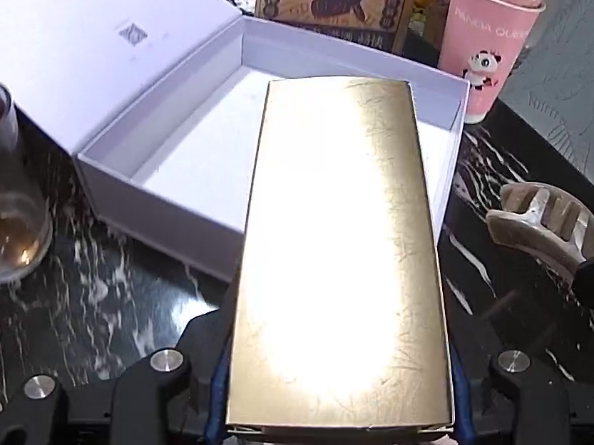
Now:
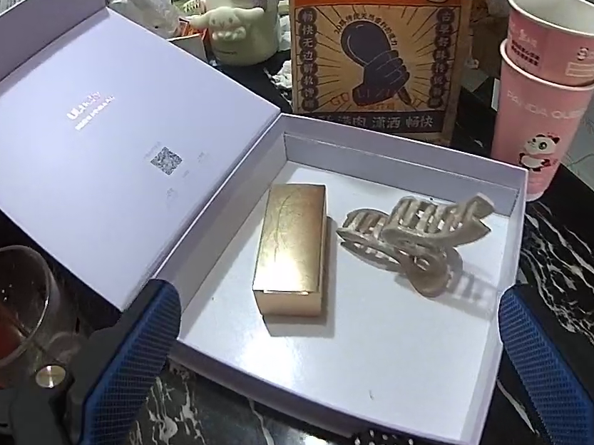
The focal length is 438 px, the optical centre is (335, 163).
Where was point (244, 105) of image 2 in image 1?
[210, 4]
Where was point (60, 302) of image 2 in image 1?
[15, 128]
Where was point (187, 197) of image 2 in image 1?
[149, 66]
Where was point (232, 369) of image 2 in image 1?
[174, 209]
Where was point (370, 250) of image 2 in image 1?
hidden
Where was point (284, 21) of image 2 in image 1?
out of view
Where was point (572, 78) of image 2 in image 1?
out of view
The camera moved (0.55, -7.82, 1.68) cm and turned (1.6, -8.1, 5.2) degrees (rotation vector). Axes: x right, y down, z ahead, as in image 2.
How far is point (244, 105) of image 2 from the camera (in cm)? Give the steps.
Match in image 1: (210, 4)
Lens distortion: too large to triangulate
Depth by eye ≈ 37.5 cm
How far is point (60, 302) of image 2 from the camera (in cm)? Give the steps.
Match in image 1: (15, 128)
Lens distortion: too large to triangulate
Depth by eye ≈ 20.5 cm
